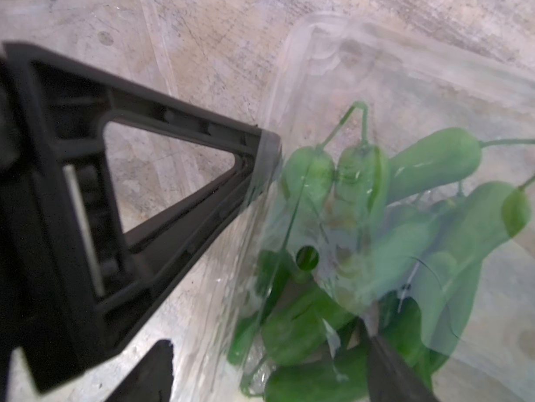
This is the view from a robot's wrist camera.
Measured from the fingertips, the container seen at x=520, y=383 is 0.15 m away.
